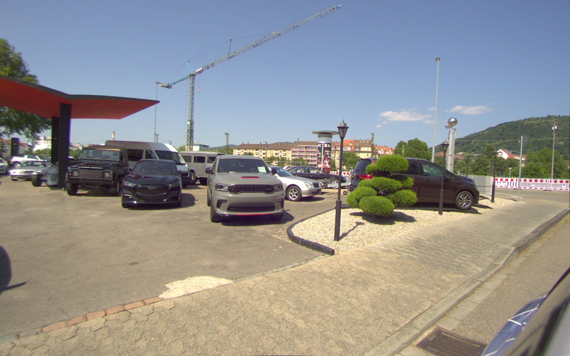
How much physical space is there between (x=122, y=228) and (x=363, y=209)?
5613mm

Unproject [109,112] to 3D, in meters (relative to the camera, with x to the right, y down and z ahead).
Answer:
(-9.64, -3.37, 16.59)

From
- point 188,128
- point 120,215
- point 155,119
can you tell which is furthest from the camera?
point 188,128

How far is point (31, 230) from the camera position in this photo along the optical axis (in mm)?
6050

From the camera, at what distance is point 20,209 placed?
346 inches

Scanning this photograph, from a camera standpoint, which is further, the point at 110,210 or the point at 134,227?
the point at 110,210

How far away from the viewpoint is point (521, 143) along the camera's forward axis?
569 inches

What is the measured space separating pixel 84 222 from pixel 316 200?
8430 mm

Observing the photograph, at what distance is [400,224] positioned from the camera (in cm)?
725

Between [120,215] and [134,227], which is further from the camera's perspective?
[120,215]

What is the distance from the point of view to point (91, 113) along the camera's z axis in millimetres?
16682

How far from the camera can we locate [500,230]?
7282mm

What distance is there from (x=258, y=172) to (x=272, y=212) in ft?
4.57

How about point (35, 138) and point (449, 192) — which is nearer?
point (449, 192)

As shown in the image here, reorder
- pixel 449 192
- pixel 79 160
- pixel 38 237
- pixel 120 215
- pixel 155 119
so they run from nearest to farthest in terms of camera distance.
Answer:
1. pixel 38 237
2. pixel 120 215
3. pixel 449 192
4. pixel 79 160
5. pixel 155 119

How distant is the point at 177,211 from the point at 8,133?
1951 inches

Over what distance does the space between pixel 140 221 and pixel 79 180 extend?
603cm

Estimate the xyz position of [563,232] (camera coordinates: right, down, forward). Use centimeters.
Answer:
(714, 142, 746)

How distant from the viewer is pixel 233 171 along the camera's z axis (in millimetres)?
8216

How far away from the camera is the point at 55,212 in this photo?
8448mm

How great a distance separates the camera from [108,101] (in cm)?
1303

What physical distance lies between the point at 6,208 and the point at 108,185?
3767mm

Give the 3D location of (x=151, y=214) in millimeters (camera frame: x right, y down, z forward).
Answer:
(-3820, 1119, 8663)
